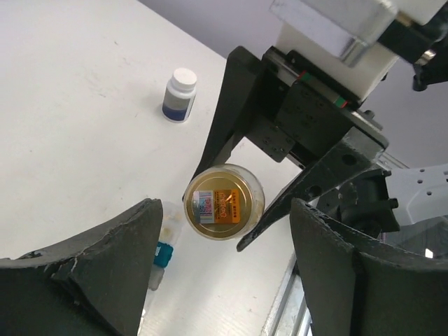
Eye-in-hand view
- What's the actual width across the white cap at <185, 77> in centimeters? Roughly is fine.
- about 4cm
